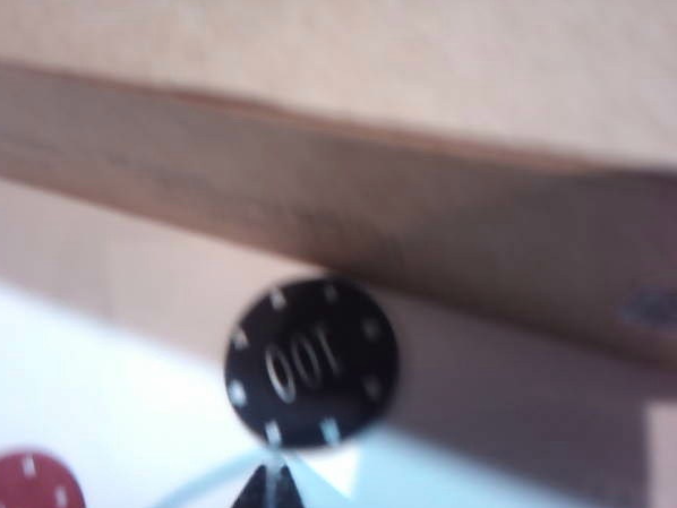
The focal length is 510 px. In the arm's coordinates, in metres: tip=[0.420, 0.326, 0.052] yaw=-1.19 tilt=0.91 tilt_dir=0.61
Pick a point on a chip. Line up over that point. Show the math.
Chip: at (311, 361)
Spot straight below the gripper: (292, 465)
Gap right in the picture ≈ 0.004 m
Gap up in the picture ≈ 0.021 m
Picture right, in the arm's axes = (cos(yaw), sin(yaw)) = (cos(-1.19), sin(-1.19)) = (0.372, -0.928)
Picture up, in the arm's axes = (-sin(yaw), cos(yaw)) = (0.928, 0.372)
Move = gap right × picture right + gap up × picture up = 0.004 × (0.372, -0.928) + 0.021 × (0.928, 0.372) = (0.021, 0.004) m
Target = tip + move = (0.420, 0.326) + (0.021, 0.004) = (0.441, 0.330) m
Distance to move = √(0.021² + 0.004²) = 0.021 m
Lined up to begin with (within 0.02 m)? 0.021 ≥ 0.02, so no
